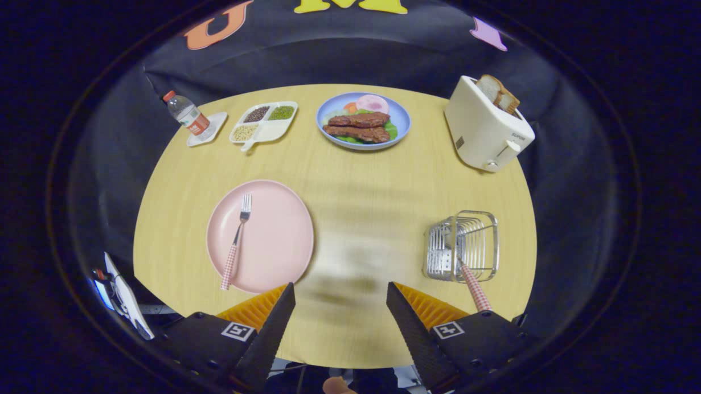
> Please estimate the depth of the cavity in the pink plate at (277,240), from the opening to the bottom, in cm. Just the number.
2.2
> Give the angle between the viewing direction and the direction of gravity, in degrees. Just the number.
21
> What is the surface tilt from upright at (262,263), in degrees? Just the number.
88
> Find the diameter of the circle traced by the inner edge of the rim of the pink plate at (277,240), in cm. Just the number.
19.3
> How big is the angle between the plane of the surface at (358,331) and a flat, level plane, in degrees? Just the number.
0
